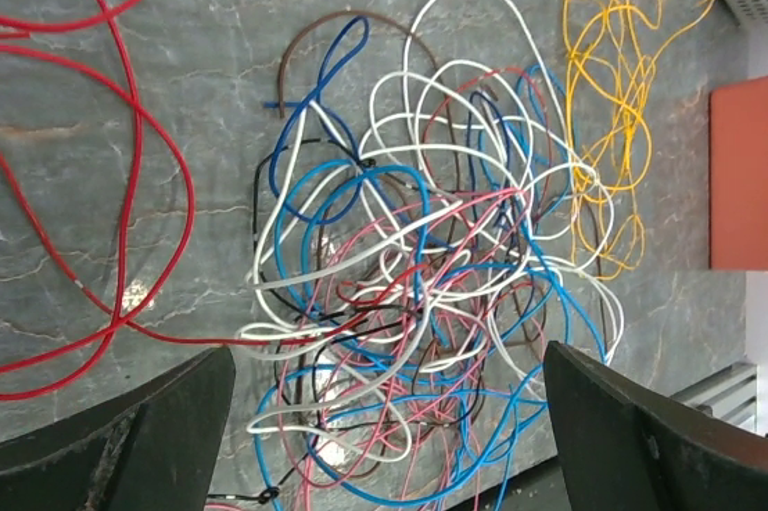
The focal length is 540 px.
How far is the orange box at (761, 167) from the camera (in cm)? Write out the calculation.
Real size ≈ 19.0 cm
Edges: (761, 78), (761, 269)
Size in pixels = 269 − 78 = 191 px
Depth = focal length × real size ÷ size in pixels = 540 × 19.0 ÷ 191 = 53.7 cm
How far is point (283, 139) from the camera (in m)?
0.218
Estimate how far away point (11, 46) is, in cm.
15.8
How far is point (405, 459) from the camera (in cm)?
27.3
